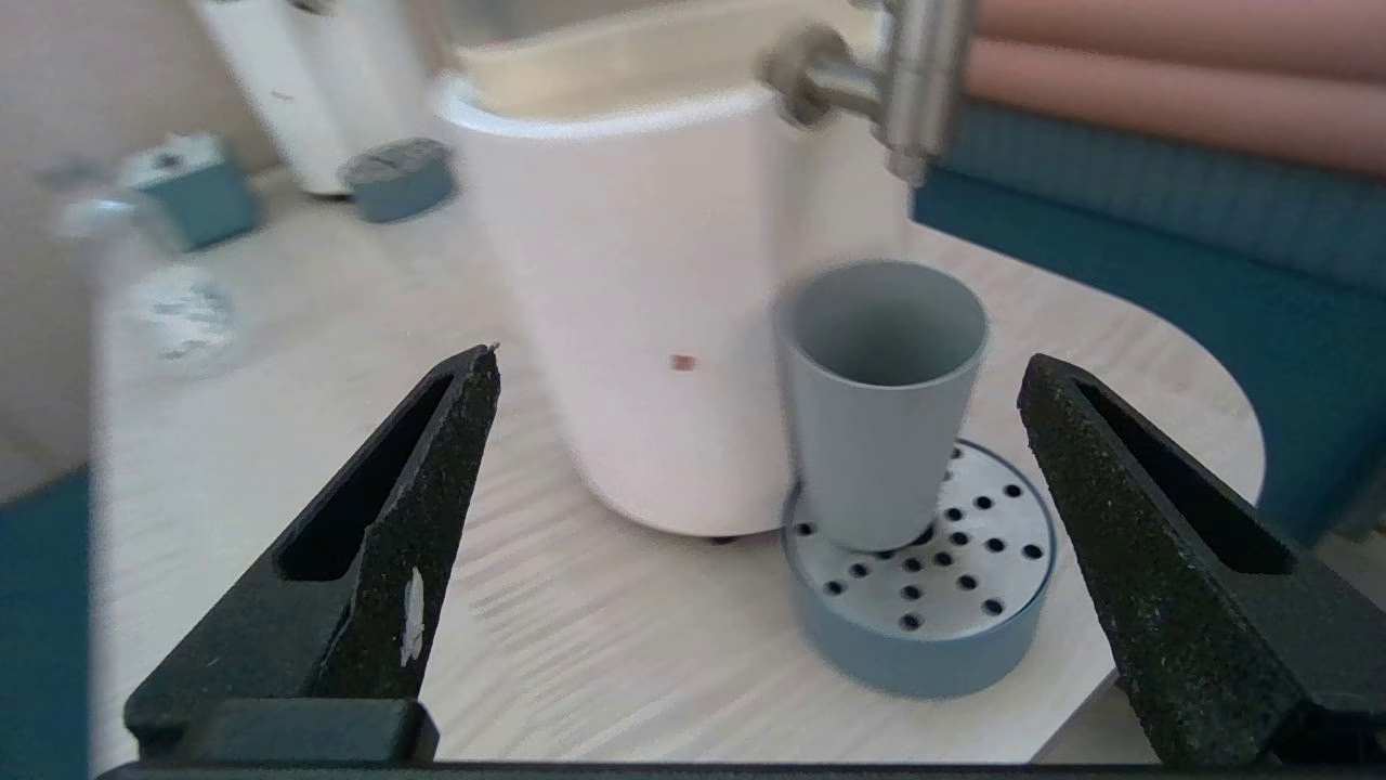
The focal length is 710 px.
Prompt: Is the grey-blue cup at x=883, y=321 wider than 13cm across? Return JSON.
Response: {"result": false}

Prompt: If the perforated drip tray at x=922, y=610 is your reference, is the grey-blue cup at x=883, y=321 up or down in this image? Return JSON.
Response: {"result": "up"}

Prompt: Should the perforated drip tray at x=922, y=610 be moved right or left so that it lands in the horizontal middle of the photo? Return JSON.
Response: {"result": "left"}

